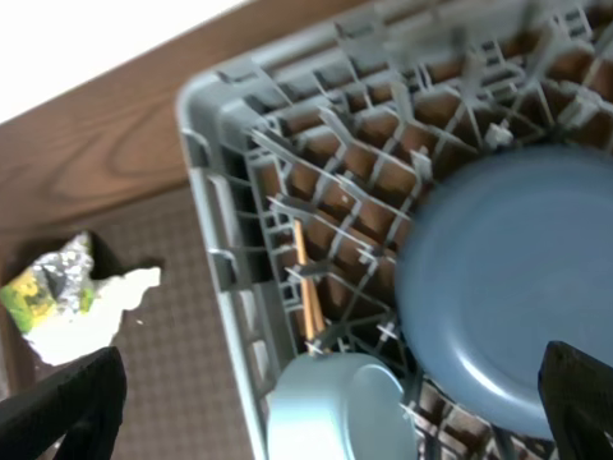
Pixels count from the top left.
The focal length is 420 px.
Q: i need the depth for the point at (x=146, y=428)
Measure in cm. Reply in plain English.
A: The depth of the point at (x=146, y=428) is 42.6 centimetres.
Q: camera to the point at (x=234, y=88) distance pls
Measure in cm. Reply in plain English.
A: The depth of the point at (x=234, y=88) is 33.6 centimetres.
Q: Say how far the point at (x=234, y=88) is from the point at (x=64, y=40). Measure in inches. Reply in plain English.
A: Measured in 3D, the distance from the point at (x=234, y=88) to the point at (x=64, y=40) is 8.1 inches.
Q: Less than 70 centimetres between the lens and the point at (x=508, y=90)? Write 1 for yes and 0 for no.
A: 1
